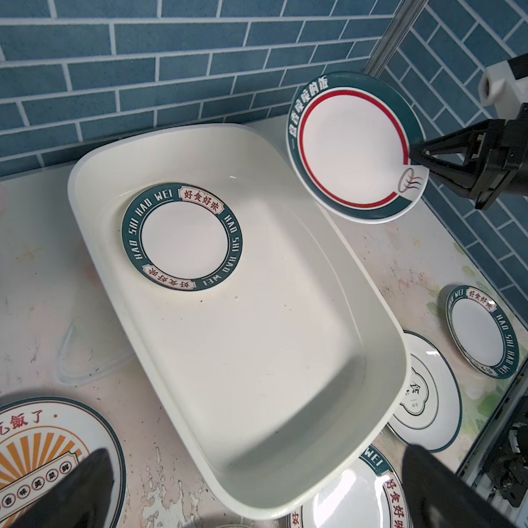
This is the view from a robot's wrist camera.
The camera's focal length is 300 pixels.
fingertip plane to the green-rimmed plate seen at (353, 125) = 0.33m
left-right and up-down from the tool axis to the green-rimmed plate seen at (353, 125) = Right 0.12m; up 0.09m
